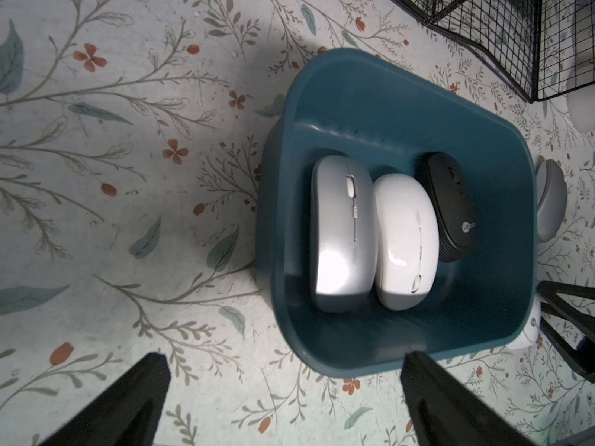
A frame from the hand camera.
Measured from the camera, the grey mouse at (343,222) is 17.5 cm away.
The estimate for the length of the white mouse at (407,262) is 10.6 cm.
